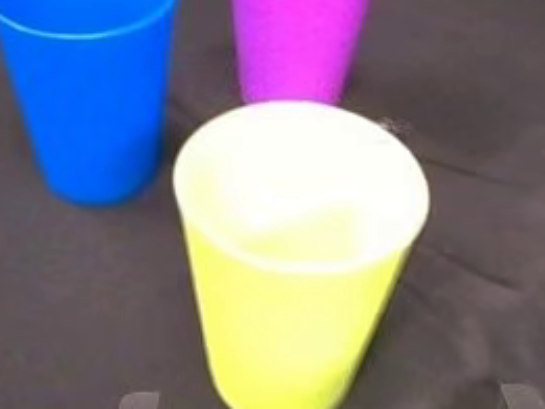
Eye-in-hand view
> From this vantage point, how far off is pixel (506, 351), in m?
approximately 0.276 meters
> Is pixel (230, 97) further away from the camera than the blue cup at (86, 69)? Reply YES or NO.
YES
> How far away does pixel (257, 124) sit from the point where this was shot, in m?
approximately 0.227 meters
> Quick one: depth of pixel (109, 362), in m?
approximately 0.262 meters
